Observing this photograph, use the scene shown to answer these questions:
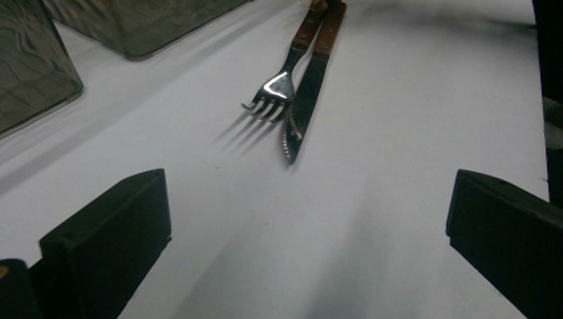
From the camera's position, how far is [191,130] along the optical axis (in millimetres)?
165

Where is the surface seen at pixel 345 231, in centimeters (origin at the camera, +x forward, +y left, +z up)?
(13.8, -3.1, -3.5)

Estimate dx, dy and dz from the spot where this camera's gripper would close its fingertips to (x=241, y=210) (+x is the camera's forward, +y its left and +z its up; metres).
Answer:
(0.024, 0.029, -0.017)

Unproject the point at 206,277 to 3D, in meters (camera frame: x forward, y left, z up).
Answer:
(0.117, 0.031, -0.048)

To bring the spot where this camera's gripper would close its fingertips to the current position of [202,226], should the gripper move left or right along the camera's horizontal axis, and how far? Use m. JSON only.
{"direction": "left", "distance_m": 0.045}

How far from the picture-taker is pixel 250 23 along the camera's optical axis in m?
0.25

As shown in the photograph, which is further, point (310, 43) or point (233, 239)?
point (310, 43)

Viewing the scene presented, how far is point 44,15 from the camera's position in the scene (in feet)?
0.44

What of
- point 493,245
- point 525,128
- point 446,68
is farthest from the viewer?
point 446,68

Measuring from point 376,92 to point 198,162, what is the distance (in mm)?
138

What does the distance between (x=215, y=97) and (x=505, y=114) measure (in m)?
0.21

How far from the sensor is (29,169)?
13.7 cm

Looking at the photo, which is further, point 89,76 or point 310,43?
point 310,43

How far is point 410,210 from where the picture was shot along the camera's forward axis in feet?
0.49

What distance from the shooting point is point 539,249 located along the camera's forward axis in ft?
0.19

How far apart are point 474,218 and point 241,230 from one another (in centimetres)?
9.1

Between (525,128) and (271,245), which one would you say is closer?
(271,245)

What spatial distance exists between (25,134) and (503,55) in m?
0.38

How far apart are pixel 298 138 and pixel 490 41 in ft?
0.86

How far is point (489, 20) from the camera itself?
1.078ft

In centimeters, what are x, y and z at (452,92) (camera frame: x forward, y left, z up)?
(22.5, -13.4, 5.3)

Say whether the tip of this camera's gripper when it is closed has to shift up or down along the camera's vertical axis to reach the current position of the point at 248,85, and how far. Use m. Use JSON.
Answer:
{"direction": "up", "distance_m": 0.058}

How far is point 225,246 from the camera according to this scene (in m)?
0.13

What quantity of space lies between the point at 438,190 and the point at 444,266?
44 millimetres

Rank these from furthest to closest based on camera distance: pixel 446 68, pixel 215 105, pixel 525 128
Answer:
1. pixel 446 68
2. pixel 525 128
3. pixel 215 105

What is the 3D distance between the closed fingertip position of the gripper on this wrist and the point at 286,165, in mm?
46

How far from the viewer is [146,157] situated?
149 millimetres
